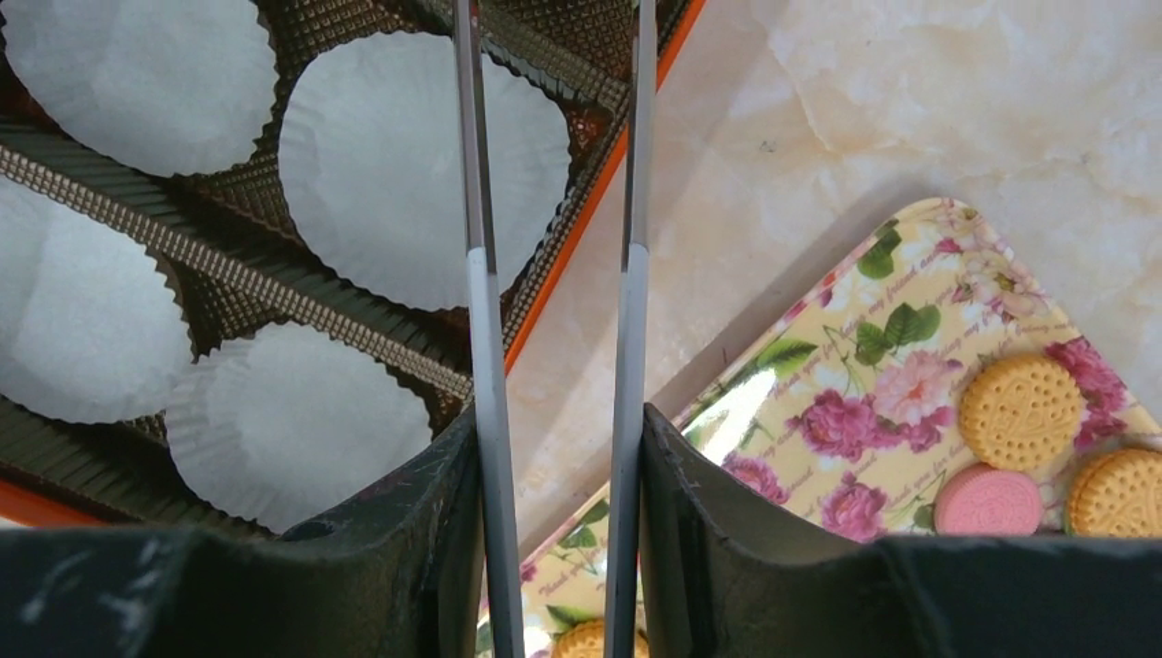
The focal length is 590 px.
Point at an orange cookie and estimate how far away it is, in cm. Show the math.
Pixel: (1022, 403)
Edge pixels: (965, 440), (1076, 384)
Apparent span = √((1076 − 965)² + (440 − 384)²) = 124 px
Actual span ≈ 4.8 cm
Depth = focal length × actual span / apparent span = 590 × 4.8 / 124 = 22.8 cm
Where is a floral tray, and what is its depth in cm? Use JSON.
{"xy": [825, 418], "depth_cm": 24.9}
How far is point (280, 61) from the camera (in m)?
0.203
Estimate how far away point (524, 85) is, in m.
0.201
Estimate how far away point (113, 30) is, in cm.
20.3
